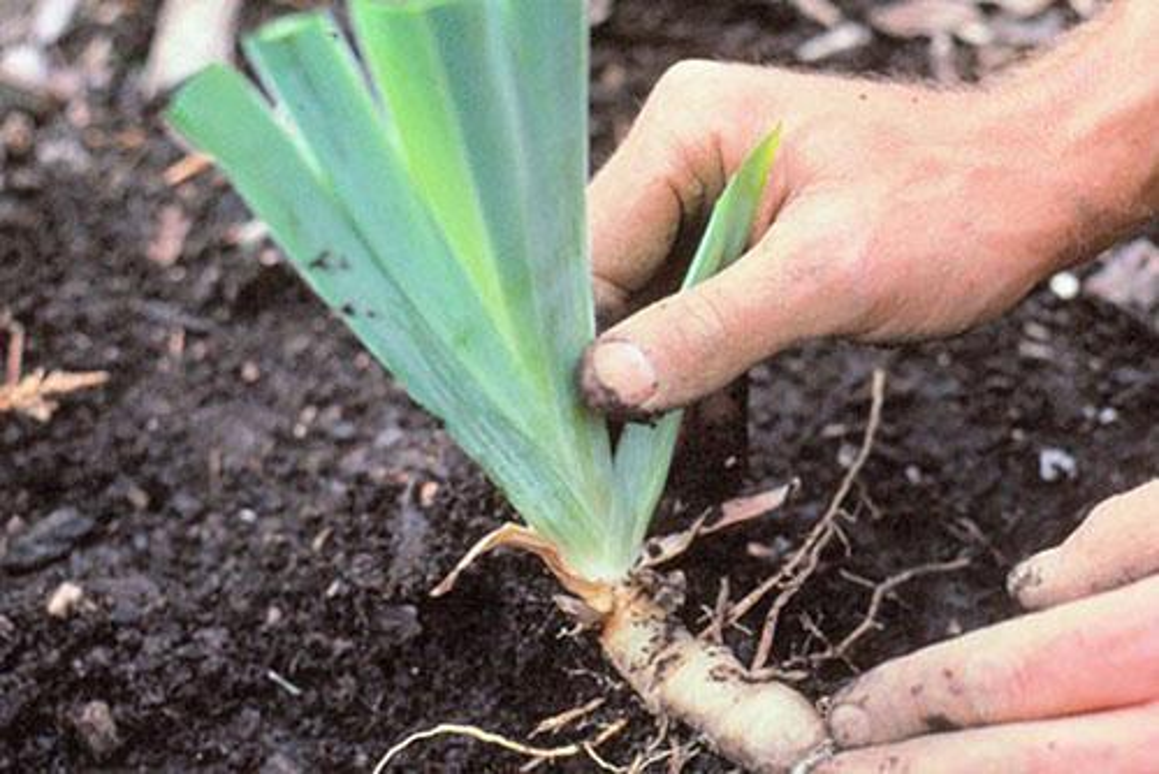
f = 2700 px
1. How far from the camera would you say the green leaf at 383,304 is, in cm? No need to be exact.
58 cm
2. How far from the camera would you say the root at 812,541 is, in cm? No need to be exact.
66 cm
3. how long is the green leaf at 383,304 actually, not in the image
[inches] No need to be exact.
5 in
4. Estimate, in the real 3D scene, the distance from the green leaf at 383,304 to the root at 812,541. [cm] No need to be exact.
14 cm
